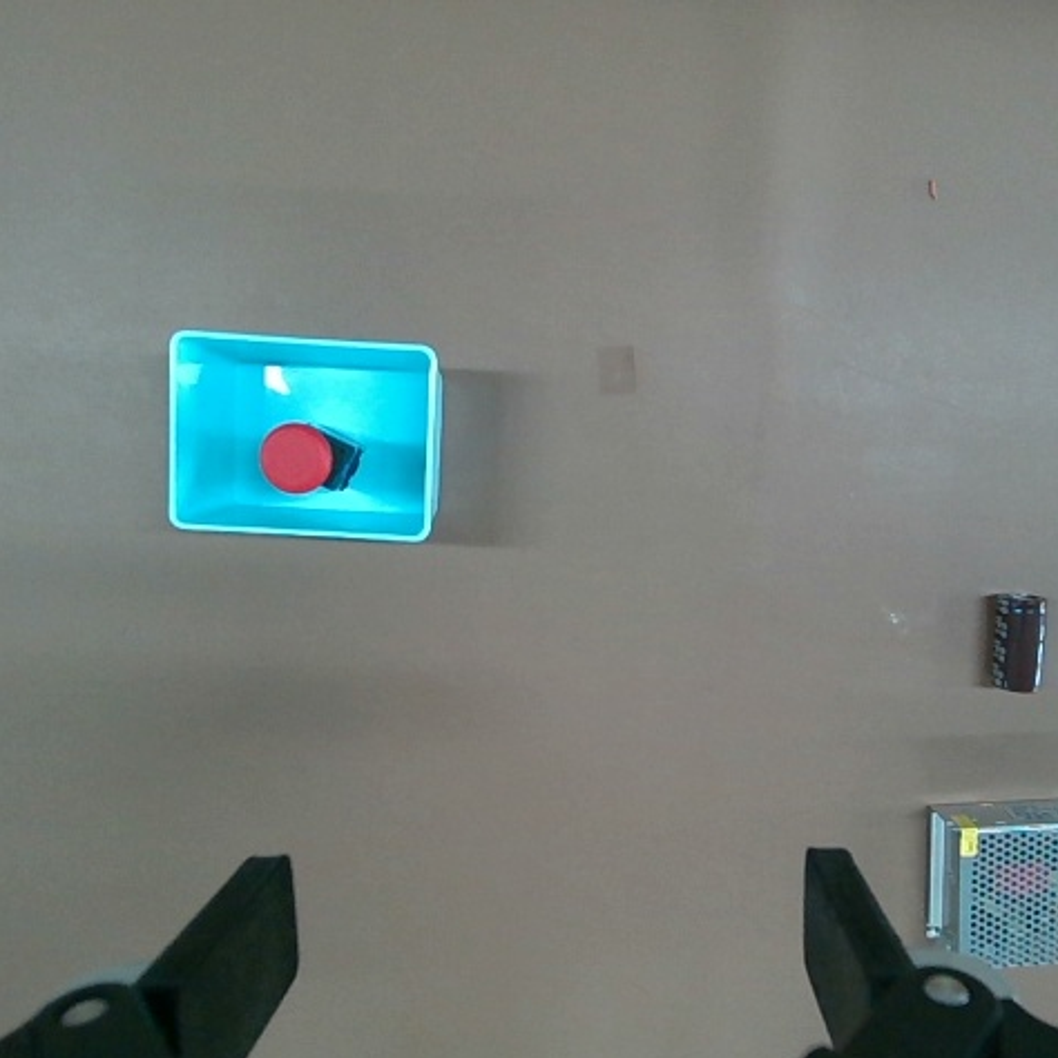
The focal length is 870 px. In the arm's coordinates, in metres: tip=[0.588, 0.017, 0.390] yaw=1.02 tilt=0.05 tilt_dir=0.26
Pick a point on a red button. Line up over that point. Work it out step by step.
Red button: pixel (297, 458)
Going straight down, the gripper lands at: (573, 568)
Gap right in the image ≈ -0.145 m
Gap up in the image ≈ 0.076 m
Image right, in the arm's axes = (cos(yaw), sin(yaw)) = (cos(1.02), sin(1.02)) = (0.523, 0.852)
Image up, in the arm's axes = (-sin(yaw), cos(yaw)) = (-0.852, 0.523)
Move = gap right × image right + gap up × image up = -0.145 × (0.523, 0.852) + 0.076 × (-0.852, 0.523) = (-0.141, -0.084) m
New position = tip + move = (0.588, 0.017) + (-0.141, -0.084) = (0.447, -0.067) m
Distance to move = √((-0.141)² + (-0.084)²) = 0.164 m
Lined up before the move (within 0.02 m)? 0.164 ≥ 0.02, so no
